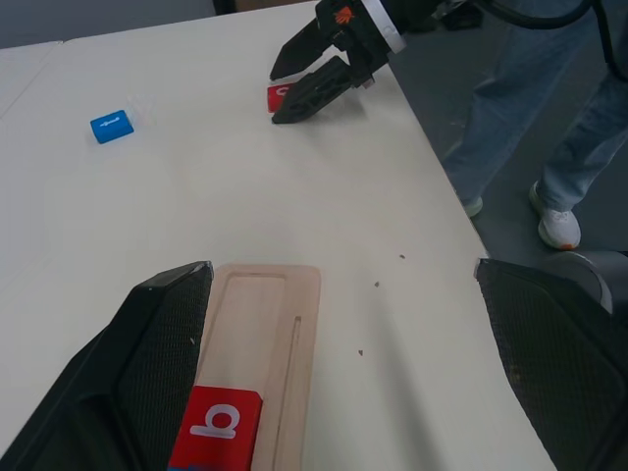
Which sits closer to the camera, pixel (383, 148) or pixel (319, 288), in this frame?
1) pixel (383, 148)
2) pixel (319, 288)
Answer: 2)
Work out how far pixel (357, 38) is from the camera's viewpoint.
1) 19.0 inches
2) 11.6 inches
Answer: 2)
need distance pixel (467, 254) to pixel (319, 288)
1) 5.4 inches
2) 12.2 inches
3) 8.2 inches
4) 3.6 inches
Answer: 4)
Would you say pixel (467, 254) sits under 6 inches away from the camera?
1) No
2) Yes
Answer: 1)
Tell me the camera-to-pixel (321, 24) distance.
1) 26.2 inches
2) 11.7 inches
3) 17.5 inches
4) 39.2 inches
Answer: 2)
